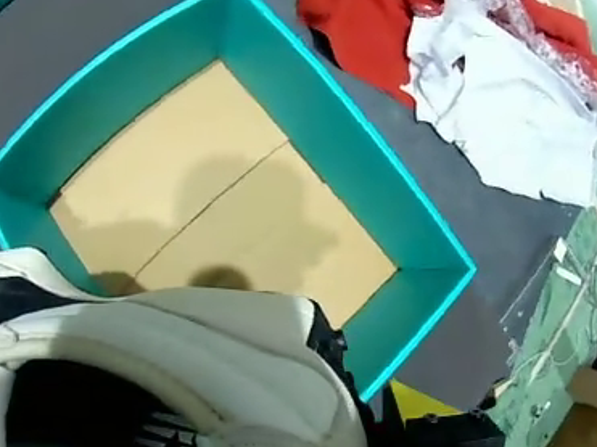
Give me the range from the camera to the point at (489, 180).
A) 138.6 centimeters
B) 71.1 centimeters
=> A)
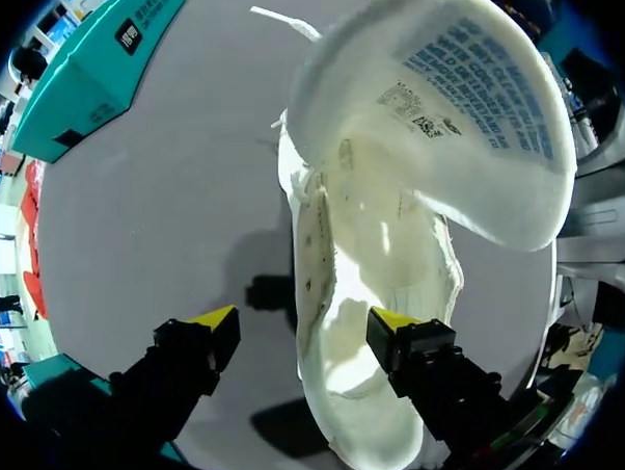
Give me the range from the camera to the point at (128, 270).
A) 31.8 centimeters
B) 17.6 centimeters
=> B)
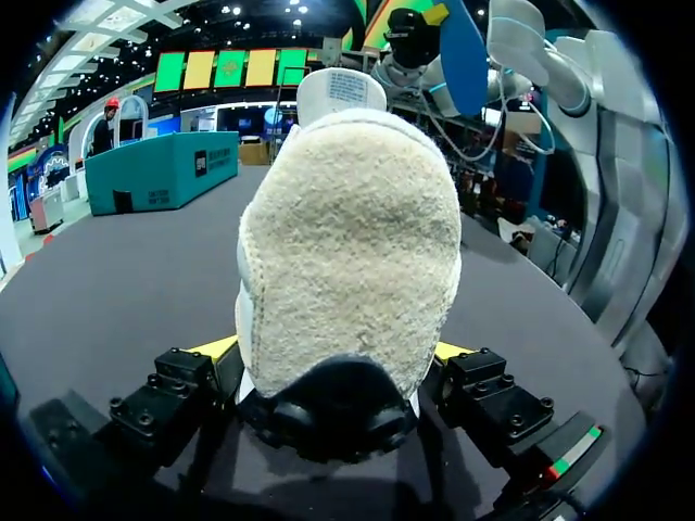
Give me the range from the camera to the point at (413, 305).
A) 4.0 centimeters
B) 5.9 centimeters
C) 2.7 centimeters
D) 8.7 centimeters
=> B)
